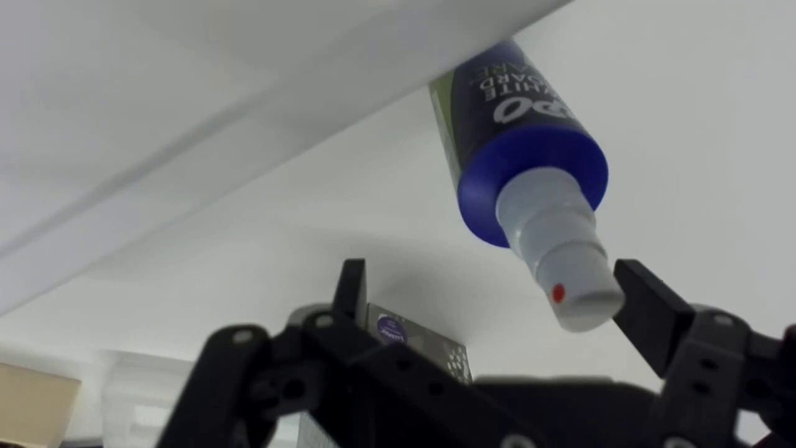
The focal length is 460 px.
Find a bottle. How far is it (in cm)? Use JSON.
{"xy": [523, 154], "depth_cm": 15.2}
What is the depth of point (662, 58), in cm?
26.3
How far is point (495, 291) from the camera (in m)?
0.36
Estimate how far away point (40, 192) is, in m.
0.16
